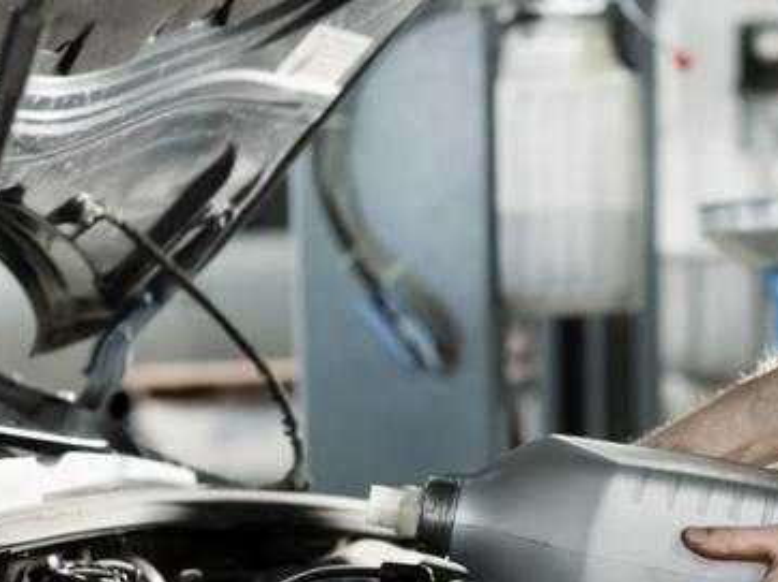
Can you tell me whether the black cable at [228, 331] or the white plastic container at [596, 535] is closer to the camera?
white plastic container
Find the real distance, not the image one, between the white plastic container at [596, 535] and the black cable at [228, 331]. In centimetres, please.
86.8
